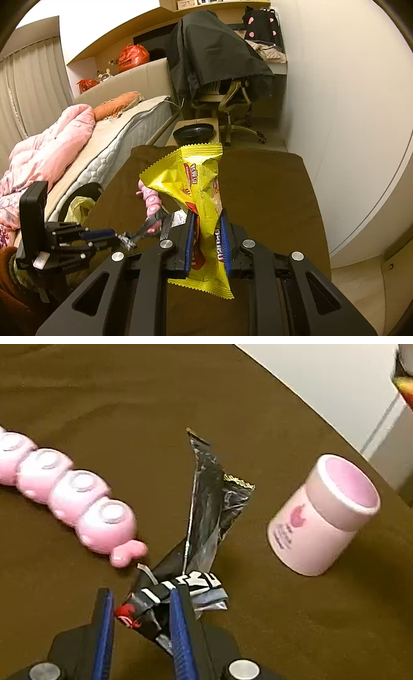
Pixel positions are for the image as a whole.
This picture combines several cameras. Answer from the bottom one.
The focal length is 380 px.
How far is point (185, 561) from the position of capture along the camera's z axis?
0.152m

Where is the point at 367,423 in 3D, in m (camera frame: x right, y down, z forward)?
(0.281, -0.147, 0.602)

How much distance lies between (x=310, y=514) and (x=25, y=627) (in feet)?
0.563

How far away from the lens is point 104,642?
9.0cm

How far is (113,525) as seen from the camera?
0.189m

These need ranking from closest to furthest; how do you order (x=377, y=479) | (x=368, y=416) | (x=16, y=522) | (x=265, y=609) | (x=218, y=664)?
(x=218, y=664) < (x=16, y=522) < (x=265, y=609) < (x=377, y=479) < (x=368, y=416)

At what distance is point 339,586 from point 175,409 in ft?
0.658

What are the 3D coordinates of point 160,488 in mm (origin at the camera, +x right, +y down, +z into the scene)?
(-31, -15, 254)

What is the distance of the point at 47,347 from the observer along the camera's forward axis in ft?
1.070

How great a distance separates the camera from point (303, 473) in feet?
1.125

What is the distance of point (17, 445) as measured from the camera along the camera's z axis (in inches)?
7.62

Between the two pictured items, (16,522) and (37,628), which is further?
(16,522)

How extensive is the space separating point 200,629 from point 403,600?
24.6cm

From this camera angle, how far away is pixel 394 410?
557 millimetres

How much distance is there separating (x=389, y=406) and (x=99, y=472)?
51.4 centimetres

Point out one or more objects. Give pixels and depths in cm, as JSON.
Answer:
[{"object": "pink caterpillar toy", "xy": [37, 479], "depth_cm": 19.2}, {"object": "black crumpled wrapper", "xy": [209, 516], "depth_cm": 16.1}, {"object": "pink cup", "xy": [324, 516], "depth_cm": 22.4}]

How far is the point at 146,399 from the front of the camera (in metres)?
0.324

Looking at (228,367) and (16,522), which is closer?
(16,522)
